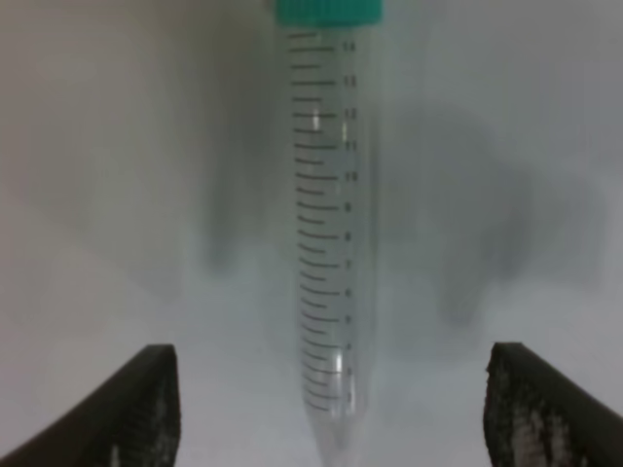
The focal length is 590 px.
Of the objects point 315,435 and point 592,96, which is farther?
point 315,435

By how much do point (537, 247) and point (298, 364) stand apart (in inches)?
2.49

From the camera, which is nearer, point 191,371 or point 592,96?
point 592,96

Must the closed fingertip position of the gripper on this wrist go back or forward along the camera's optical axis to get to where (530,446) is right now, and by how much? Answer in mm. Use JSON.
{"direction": "back", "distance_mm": 19}

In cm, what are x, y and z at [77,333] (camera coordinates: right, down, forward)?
(-5.9, 2.5, 15.0)

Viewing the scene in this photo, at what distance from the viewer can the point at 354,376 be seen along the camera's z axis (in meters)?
0.146

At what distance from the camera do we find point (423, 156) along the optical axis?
134mm

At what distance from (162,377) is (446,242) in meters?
0.069

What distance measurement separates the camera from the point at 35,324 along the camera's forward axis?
0.150 m

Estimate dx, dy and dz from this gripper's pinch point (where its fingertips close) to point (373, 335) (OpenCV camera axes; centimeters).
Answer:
(1.2, -0.5, 2.3)

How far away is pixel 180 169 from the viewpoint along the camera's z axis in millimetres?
139

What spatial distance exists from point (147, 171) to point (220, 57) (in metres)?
0.031

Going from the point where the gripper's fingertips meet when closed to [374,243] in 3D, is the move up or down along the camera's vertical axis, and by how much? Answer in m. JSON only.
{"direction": "up", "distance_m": 0.028}

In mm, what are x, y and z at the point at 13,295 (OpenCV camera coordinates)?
(-75, 15, 149)

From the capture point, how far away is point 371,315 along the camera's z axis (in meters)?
0.143

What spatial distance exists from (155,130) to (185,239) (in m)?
0.026

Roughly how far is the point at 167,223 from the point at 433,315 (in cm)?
6.7

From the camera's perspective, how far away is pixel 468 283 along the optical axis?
0.139 m

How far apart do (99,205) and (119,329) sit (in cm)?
3.1

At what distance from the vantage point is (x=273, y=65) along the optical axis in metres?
0.132

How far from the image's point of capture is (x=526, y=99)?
0.426 ft

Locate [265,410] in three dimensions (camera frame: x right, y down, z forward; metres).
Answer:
(-0.012, 0.044, 0.150)

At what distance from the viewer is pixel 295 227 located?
5.50 inches

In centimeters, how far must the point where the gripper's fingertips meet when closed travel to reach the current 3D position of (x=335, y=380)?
2.7
